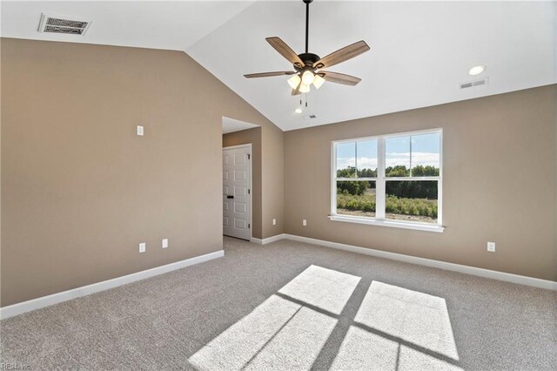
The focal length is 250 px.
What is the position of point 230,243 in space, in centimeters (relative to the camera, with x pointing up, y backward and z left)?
(-122, -518, 102)

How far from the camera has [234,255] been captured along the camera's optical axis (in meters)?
4.39

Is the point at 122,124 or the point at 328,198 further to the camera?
the point at 328,198

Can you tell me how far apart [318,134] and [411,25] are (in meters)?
2.64

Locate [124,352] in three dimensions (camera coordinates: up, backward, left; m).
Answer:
(-1.31, -1.93, 1.20)

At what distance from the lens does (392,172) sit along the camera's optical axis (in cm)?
428

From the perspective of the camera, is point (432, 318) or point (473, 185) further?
point (473, 185)

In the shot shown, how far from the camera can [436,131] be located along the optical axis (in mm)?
3852

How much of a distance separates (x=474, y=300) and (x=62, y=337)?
410 cm

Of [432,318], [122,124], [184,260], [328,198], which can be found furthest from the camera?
[328,198]

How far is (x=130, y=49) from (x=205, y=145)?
1599 millimetres

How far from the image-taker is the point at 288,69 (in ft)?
11.5

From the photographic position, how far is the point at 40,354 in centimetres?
189

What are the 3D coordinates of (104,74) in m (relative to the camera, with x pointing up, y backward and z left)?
(1.36, -3.02, 2.13)

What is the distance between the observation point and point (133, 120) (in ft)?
10.7

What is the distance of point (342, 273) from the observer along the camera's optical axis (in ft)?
11.7

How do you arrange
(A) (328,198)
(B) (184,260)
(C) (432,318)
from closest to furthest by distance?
1. (C) (432,318)
2. (B) (184,260)
3. (A) (328,198)

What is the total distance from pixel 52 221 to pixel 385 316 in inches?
144

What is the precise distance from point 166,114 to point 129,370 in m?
3.05

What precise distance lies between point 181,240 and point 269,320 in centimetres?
204

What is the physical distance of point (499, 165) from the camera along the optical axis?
332 centimetres

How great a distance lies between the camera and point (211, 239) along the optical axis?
4.21m

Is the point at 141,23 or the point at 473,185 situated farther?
the point at 473,185
